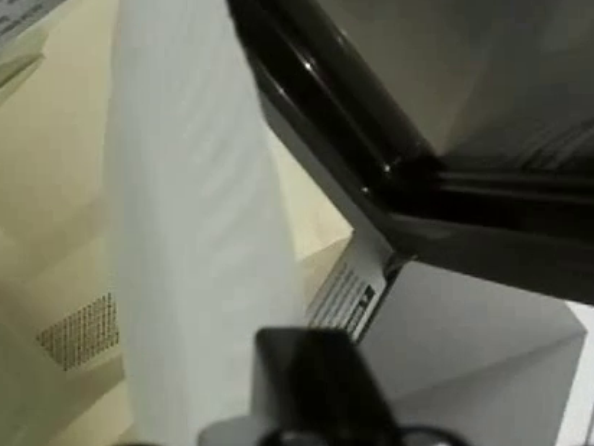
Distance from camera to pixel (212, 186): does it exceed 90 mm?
Yes.

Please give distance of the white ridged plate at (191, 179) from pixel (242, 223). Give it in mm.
Approximately 13 mm.

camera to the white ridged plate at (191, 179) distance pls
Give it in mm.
Approximately 195 mm.

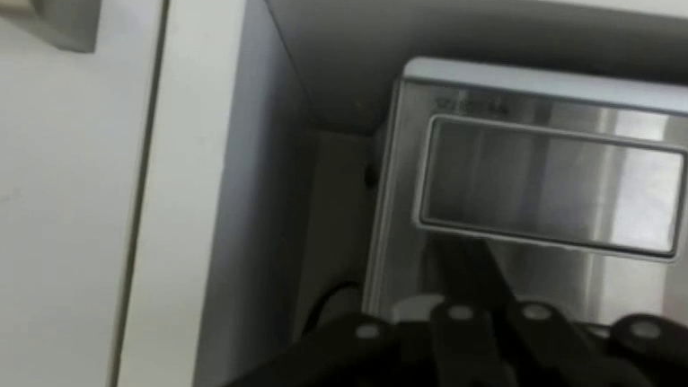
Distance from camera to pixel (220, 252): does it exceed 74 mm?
Yes.

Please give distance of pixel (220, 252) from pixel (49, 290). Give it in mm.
Approximately 43 mm.

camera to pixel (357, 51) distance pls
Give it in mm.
Approximately 230 mm.

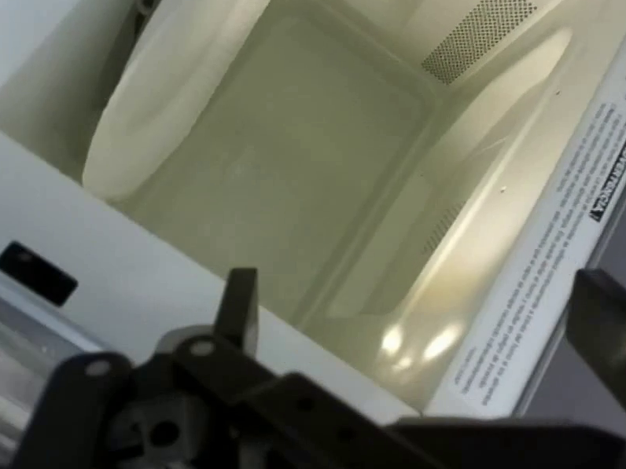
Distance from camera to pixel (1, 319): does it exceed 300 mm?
No.

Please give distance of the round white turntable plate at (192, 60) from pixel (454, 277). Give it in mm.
Approximately 183 mm.

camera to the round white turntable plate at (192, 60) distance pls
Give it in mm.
Approximately 317 mm.

